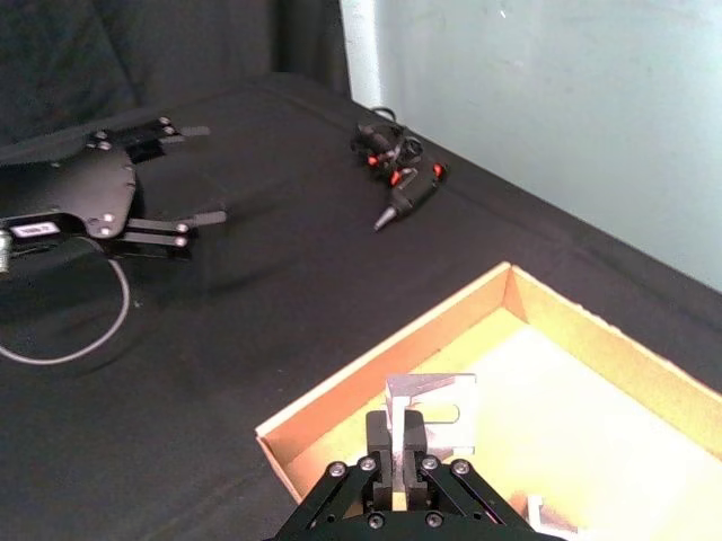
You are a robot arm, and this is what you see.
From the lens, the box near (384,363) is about 27.2 centimetres away.
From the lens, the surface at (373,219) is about 42.4 centimetres away.
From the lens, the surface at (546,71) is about 67.0 centimetres away.
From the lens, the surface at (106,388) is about 29.5 centimetres away.
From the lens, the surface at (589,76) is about 61.9 centimetres away.
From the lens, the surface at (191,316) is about 34.1 centimetres away.
